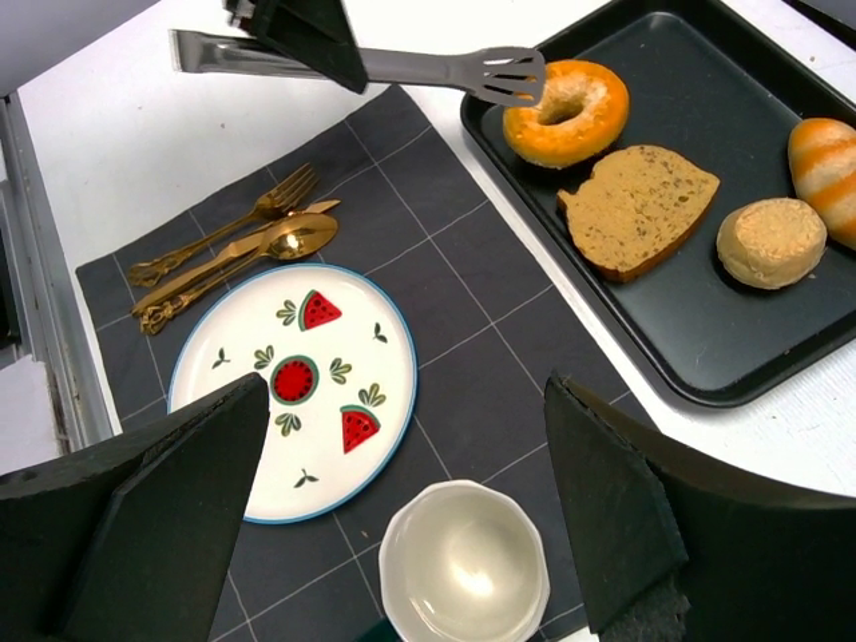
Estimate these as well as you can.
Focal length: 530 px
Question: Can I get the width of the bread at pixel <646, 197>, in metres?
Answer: About 0.109 metres.

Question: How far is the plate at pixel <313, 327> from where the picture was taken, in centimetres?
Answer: About 43.3 centimetres.

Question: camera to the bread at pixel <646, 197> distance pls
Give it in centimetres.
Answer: About 39.5 centimetres.

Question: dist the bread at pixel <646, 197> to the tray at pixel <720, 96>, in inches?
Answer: About 5.1 inches.

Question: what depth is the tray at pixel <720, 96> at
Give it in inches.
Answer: About 17.0 inches.

